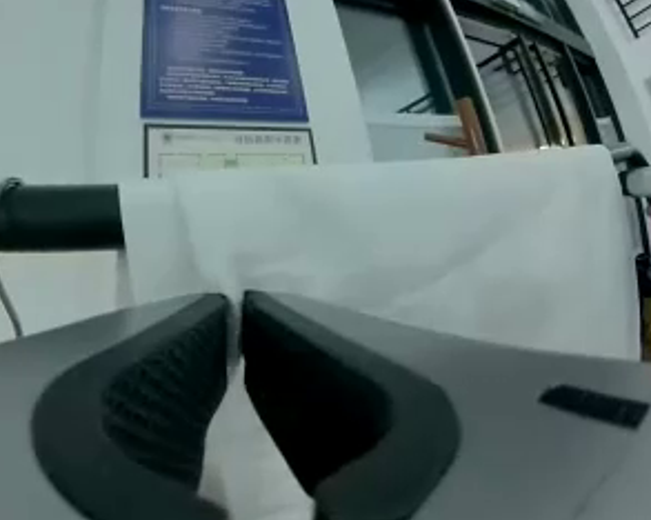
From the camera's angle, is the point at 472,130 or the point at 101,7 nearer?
the point at 101,7

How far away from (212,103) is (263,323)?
48.2 cm

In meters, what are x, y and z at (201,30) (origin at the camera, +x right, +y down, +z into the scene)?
(-0.206, -0.393, 0.459)

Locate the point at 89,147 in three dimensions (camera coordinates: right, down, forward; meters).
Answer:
(-0.335, -0.142, 0.385)

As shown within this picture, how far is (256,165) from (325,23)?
38.4cm

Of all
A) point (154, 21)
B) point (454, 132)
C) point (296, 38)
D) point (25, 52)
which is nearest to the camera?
point (25, 52)

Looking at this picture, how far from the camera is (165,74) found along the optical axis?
43.3cm

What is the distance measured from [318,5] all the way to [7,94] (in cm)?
65.6

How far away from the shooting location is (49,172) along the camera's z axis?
1.179 feet

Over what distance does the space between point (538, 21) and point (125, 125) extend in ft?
8.994

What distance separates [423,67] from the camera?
4.795 feet

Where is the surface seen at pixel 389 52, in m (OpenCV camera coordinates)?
(0.345, -0.917, 1.369)

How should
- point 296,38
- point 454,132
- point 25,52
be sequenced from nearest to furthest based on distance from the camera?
point 25,52, point 296,38, point 454,132

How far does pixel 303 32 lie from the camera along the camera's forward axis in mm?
575

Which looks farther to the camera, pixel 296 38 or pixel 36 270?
pixel 296 38

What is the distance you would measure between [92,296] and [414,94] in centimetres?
149.3

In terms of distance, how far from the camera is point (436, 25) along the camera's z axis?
53.38 inches

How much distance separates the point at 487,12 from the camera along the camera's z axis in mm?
1574

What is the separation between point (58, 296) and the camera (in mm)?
381

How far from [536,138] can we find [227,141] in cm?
203.9

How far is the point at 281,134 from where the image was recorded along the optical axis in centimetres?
54.4

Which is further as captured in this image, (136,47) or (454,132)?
(454,132)

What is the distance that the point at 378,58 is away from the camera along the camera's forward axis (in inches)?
52.35
